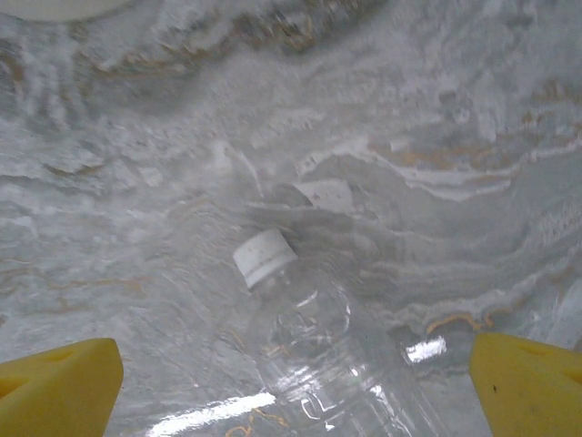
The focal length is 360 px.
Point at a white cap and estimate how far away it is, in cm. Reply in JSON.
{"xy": [265, 252], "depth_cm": 18.2}
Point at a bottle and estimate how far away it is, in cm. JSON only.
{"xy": [338, 378], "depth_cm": 21.3}
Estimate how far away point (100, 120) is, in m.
0.222
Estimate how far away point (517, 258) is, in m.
0.201
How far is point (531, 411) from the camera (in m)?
0.072
